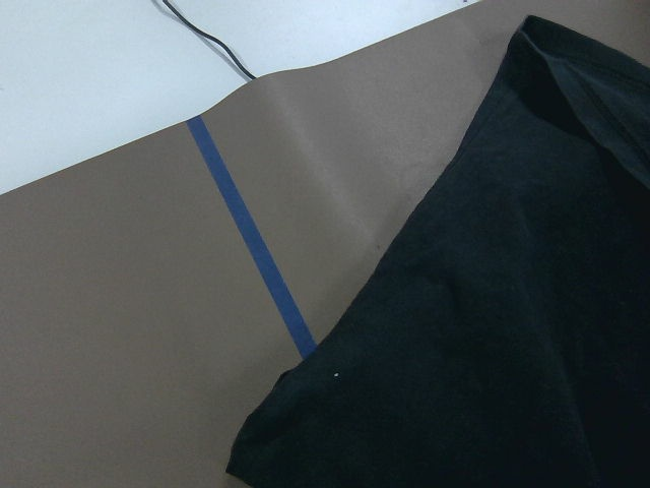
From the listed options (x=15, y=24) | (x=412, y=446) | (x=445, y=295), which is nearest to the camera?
(x=412, y=446)

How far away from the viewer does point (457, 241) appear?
0.261 meters

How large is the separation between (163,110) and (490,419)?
0.363 metres

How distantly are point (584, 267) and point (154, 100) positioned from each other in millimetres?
371

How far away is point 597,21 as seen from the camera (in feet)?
1.122

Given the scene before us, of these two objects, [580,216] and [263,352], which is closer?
[263,352]

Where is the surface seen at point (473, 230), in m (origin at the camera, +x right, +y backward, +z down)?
(0.083, -0.265, -0.009)

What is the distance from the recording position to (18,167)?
1.307ft

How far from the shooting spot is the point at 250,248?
275mm

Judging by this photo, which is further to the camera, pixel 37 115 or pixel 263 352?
pixel 37 115

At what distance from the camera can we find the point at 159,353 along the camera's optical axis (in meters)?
0.254

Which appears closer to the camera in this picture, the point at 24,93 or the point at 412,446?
the point at 412,446

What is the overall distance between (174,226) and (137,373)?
8.5 centimetres

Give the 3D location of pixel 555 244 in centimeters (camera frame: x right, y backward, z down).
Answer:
(13.1, -27.0, -0.1)

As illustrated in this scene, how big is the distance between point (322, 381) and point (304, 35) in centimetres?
36.4

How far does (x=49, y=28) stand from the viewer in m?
0.457

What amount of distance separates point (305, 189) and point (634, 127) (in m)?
0.204

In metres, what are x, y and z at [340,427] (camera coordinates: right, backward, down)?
(0.007, -0.226, 0.086)

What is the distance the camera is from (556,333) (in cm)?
25.5

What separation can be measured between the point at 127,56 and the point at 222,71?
0.093 metres

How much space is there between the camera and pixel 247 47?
458mm

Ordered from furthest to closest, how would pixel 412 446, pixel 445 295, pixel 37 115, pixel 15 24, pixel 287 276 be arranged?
pixel 15 24 > pixel 37 115 > pixel 287 276 > pixel 445 295 > pixel 412 446

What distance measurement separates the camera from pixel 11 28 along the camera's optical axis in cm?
45.5
